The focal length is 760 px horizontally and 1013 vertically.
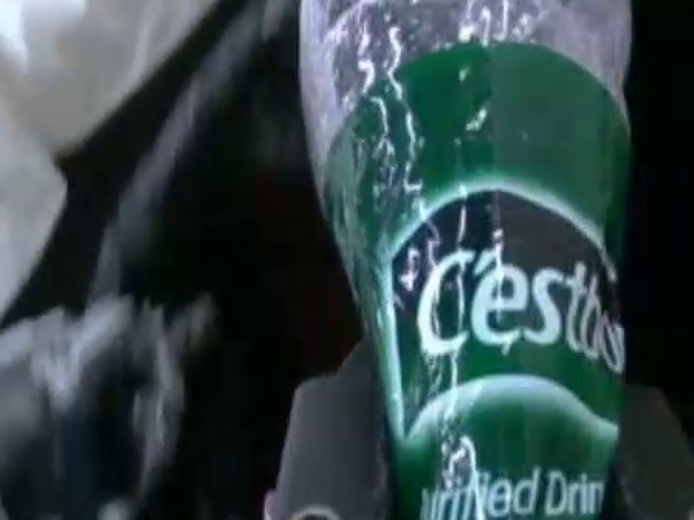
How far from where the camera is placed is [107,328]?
226 millimetres

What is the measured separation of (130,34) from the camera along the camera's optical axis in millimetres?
595

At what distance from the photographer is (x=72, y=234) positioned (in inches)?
24.32

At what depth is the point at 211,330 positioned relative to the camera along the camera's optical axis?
0.901 feet

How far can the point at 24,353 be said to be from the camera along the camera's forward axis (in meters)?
0.211

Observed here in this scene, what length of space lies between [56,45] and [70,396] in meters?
0.390

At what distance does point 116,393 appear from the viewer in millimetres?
224

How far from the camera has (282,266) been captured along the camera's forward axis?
292 mm

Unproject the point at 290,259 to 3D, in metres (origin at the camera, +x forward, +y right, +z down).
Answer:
(0.292, -0.021, 0.001)

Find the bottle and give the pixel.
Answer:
(477, 331)

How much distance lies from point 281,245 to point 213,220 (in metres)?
0.026

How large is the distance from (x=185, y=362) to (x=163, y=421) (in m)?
0.025

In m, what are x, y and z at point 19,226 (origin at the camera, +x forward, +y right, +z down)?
(0.548, -0.228, -0.015)

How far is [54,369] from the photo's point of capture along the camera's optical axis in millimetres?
209
